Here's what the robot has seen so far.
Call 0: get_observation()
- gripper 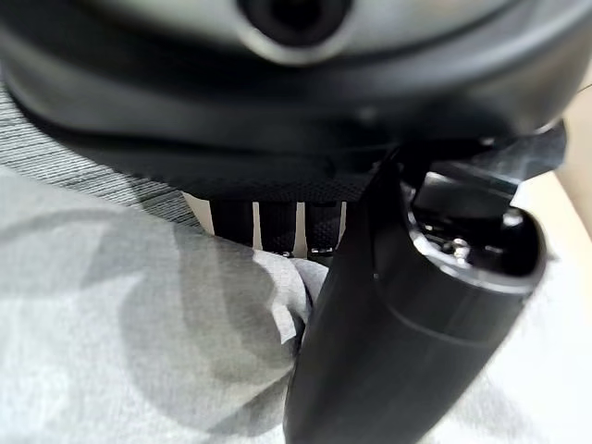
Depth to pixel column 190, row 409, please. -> 81mm
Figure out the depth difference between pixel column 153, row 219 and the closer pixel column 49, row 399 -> 31mm
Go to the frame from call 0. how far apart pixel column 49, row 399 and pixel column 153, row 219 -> 59mm
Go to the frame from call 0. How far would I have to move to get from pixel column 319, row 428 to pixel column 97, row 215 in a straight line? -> 103mm
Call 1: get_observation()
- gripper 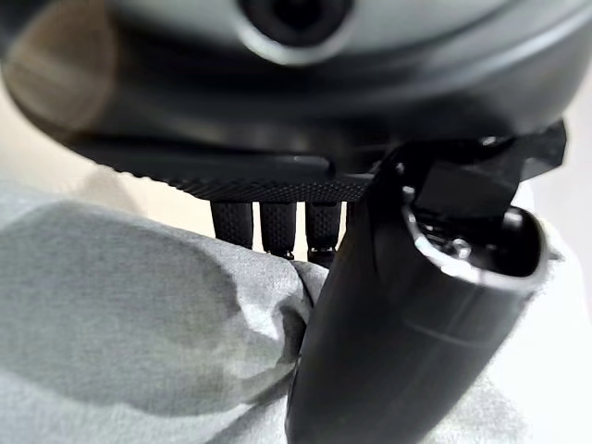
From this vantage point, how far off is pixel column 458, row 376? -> 61mm
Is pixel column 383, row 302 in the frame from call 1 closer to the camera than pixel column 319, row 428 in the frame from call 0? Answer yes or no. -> yes
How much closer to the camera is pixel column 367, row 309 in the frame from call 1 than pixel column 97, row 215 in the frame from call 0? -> 41mm
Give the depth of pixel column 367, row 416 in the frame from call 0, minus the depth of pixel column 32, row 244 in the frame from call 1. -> -21mm
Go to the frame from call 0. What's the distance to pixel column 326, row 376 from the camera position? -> 74mm
